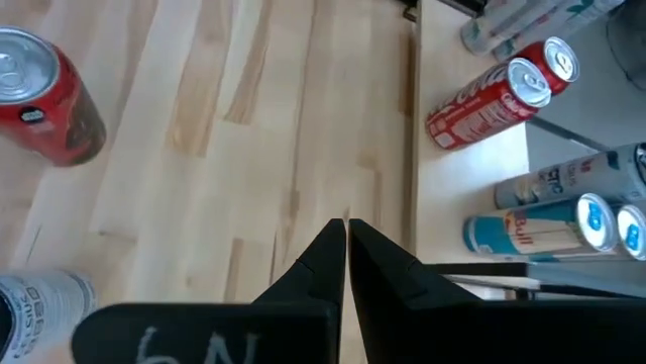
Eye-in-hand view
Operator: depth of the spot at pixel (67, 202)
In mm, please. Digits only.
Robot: 297
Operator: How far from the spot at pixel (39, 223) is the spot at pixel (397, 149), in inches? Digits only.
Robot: 15.7
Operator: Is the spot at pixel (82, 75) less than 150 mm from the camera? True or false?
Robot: False.
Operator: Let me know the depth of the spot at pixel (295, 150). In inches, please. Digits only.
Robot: 15.6
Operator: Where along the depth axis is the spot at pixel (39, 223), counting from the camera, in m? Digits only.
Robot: 0.286
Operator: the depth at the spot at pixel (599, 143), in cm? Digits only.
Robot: 212.3
